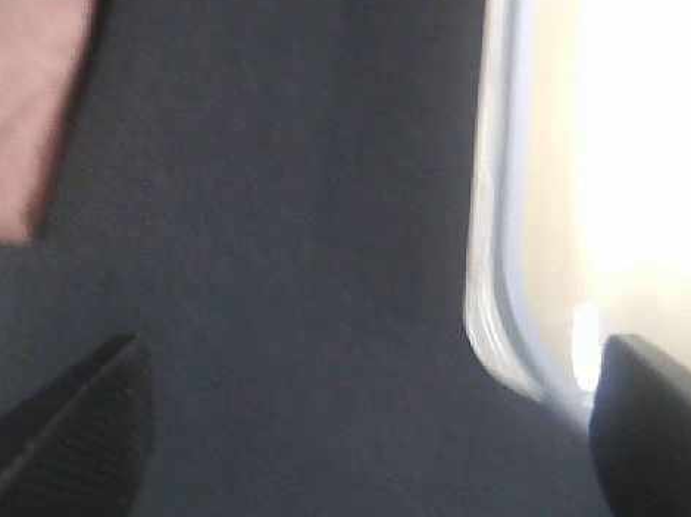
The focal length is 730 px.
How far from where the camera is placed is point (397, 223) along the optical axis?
45.2 cm

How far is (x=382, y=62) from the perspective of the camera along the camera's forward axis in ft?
1.55

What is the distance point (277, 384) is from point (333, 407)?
3.5cm

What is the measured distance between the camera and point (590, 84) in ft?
1.52

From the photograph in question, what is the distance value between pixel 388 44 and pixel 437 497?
0.28 m

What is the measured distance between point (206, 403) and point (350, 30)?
25.1cm

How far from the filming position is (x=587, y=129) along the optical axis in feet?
1.51

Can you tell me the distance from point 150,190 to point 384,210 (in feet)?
0.47

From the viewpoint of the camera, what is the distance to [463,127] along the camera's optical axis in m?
0.46

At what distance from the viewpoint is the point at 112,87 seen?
1.542ft

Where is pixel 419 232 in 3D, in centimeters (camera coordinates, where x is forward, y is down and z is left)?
(45.1, -1.6, -4.6)

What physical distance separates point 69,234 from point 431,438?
0.806 feet

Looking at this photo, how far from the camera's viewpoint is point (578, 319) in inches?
17.32

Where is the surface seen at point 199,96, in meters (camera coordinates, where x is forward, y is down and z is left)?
(0.469, -0.104, 0.094)

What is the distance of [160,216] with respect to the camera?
0.45 meters

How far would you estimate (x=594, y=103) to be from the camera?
0.46 metres

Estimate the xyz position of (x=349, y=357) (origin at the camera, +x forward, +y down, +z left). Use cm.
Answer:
(43.7, 5.8, -0.2)

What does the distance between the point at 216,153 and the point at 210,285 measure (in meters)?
0.08
